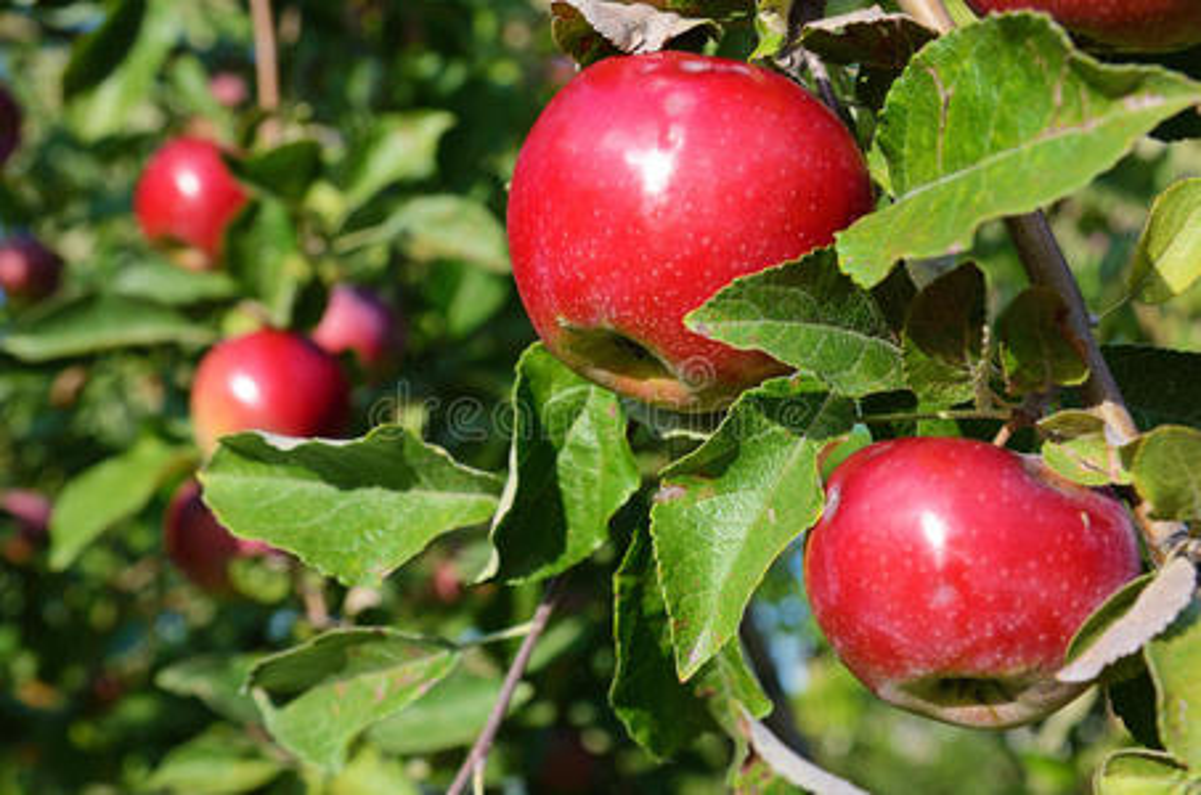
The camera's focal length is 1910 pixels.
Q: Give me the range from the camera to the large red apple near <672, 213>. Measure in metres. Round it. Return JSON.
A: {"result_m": 0.38}
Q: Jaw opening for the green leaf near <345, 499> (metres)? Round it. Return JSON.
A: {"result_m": 0.03}
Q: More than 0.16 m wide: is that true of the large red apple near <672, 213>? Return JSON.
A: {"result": false}
